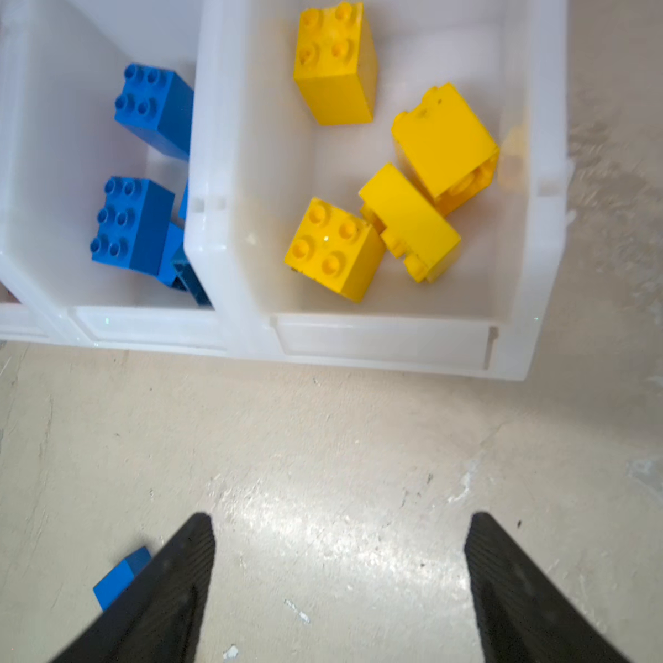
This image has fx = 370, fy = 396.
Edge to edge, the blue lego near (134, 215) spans 3.8 cm.
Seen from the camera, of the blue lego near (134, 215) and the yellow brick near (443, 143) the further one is the blue lego.
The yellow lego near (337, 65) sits 17.2 cm from the camera.
